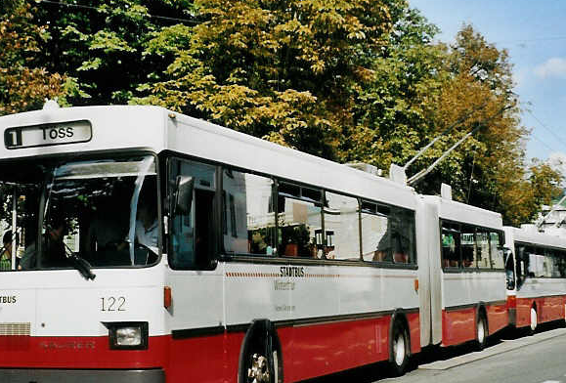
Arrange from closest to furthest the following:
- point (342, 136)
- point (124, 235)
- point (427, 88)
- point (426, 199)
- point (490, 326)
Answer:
point (124, 235)
point (426, 199)
point (490, 326)
point (342, 136)
point (427, 88)

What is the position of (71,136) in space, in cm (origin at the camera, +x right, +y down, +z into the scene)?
(-205, -54, 941)

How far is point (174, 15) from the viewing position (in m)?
28.9

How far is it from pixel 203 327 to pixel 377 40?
19.1 meters

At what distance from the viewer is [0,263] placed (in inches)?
377

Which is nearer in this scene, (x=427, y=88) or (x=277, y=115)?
(x=277, y=115)

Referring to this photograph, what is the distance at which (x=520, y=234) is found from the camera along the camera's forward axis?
27.9m

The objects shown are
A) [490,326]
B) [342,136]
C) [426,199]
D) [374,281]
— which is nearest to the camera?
[374,281]

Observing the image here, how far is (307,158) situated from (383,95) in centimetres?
2789

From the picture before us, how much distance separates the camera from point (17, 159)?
381 inches

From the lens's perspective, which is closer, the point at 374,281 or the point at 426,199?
the point at 374,281

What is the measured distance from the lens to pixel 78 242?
30.7ft

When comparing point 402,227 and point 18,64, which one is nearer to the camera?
point 402,227

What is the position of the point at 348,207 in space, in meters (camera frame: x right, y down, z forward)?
(0.95, 0.23, 14.33)

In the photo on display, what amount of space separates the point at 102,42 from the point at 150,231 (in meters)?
18.8

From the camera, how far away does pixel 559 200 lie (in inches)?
2460

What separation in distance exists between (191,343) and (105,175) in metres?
1.81

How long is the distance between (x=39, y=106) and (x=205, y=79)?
16.2 ft

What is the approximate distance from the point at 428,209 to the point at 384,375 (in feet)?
13.6

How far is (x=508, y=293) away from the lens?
26.5 meters

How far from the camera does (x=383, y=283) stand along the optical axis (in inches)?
619

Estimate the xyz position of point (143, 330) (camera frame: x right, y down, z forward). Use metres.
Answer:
(-1.26, 1.26, 8.82)

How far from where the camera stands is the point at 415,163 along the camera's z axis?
41682 millimetres
